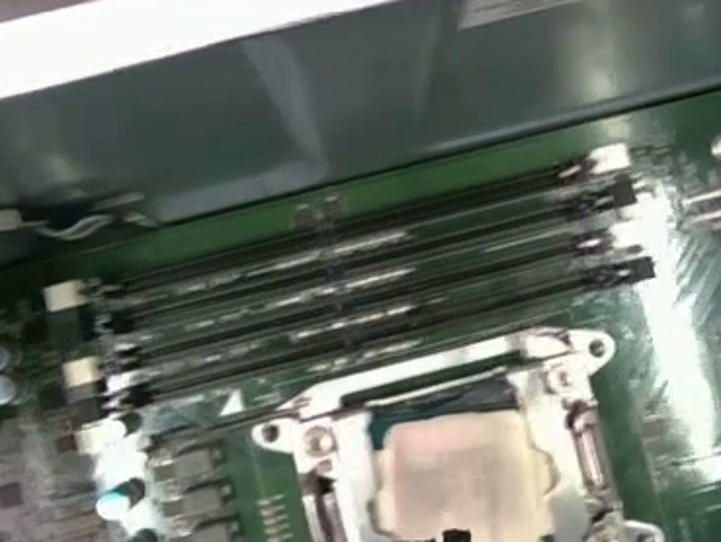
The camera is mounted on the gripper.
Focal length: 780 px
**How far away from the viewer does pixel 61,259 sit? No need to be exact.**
about 22cm

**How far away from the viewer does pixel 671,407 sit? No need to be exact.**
about 22cm

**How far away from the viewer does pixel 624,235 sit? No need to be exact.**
about 21cm

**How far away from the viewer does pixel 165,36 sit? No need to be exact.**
about 7cm

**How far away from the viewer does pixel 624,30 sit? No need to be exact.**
about 14cm

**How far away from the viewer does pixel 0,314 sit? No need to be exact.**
about 22cm

